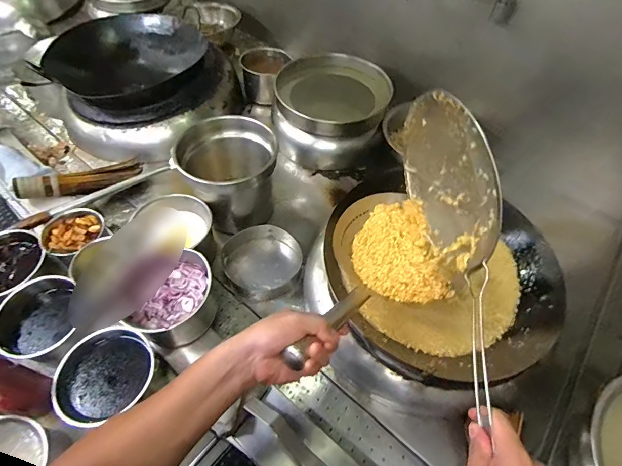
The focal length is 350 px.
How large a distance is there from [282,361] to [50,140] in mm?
1167

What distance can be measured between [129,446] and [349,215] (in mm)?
474

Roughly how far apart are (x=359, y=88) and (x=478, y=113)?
0.364 meters

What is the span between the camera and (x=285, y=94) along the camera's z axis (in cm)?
109.5

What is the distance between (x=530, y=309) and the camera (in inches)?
25.39

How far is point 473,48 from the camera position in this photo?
37.76 inches

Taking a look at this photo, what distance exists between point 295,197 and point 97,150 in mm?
608

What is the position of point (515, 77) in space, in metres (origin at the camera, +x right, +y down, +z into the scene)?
(0.561, -0.426, 0.950)

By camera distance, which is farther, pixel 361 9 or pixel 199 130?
pixel 361 9

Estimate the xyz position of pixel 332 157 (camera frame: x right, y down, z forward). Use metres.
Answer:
(0.067, -0.227, 1.055)

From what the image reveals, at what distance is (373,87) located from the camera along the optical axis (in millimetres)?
1064

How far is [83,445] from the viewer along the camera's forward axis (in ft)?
1.195

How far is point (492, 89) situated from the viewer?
993mm

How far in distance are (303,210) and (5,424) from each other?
773 millimetres

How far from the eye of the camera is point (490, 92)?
100.0 centimetres

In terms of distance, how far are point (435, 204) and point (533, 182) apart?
677 mm

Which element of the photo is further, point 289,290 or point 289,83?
point 289,83

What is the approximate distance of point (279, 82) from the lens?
1086 millimetres

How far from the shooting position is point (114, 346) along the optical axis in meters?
0.647

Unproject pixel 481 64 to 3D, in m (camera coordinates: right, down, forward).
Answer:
(0.479, -0.470, 0.974)

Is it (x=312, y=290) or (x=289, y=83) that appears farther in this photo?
(x=289, y=83)

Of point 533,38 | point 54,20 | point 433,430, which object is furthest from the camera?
point 54,20

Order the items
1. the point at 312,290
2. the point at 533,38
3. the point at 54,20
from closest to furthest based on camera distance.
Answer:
the point at 312,290
the point at 533,38
the point at 54,20
